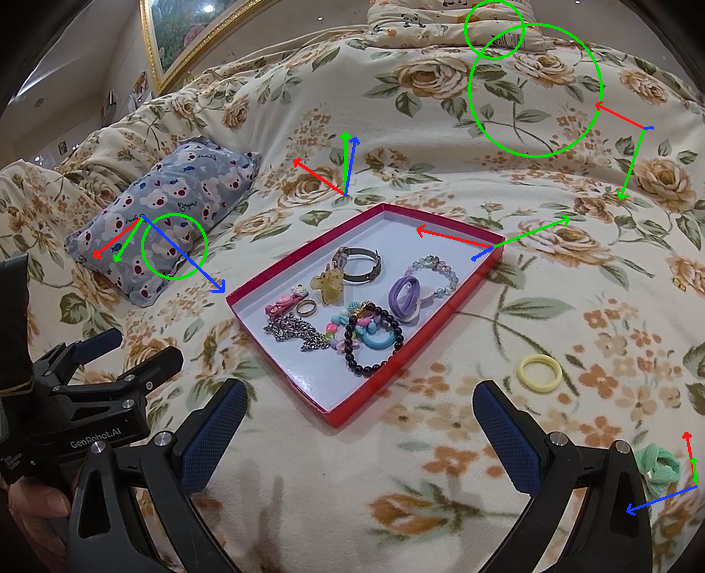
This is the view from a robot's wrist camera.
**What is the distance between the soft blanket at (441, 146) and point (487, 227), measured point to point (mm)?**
258 millimeters

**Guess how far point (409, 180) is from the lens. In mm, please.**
532 millimeters

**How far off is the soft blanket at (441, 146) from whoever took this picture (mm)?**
483 millimeters

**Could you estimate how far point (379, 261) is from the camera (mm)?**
329 millimeters

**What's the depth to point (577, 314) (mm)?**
204 millimeters

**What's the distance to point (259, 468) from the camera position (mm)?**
165 millimeters

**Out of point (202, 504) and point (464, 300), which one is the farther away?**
point (464, 300)

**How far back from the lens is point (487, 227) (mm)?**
350 millimeters

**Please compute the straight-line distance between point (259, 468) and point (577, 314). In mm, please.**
313 millimeters

